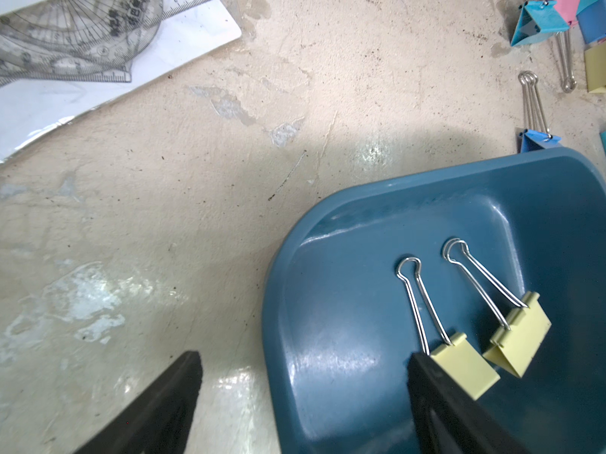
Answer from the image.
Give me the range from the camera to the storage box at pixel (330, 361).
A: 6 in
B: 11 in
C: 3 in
A
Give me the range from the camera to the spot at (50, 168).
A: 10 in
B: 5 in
B
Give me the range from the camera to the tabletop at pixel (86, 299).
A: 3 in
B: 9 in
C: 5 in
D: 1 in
C
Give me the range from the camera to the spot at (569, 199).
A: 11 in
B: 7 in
B
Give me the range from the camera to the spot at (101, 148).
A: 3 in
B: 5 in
B
